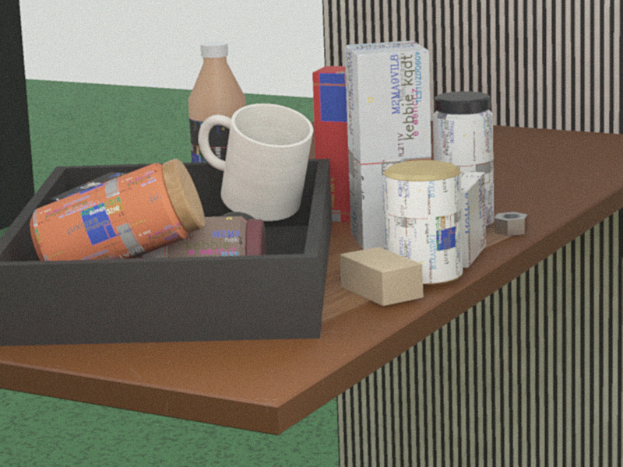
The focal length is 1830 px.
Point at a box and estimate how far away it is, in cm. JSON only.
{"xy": [381, 275], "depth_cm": 169.7}
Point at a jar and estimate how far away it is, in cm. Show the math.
Pixel: (121, 216)
Edges: (37, 251), (196, 190)
Size in the image = √((196 − 37)² + (251 − 190)²) = 170 px
Real size ≈ 15.5 cm
Distance = focal length × real size / size in the image = 1830 × 15.5 / 170 = 166.9 cm
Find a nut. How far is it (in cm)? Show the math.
Pixel: (511, 223)
Edges: (494, 223), (526, 223)
Size in the image = 526 − 494 = 32 px
Real size ≈ 3.4 cm
Distance = focal length × real size / size in the image = 1830 × 3.4 / 32 = 194.4 cm
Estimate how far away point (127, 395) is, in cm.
154.0
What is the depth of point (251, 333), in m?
1.630
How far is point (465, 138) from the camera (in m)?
1.920
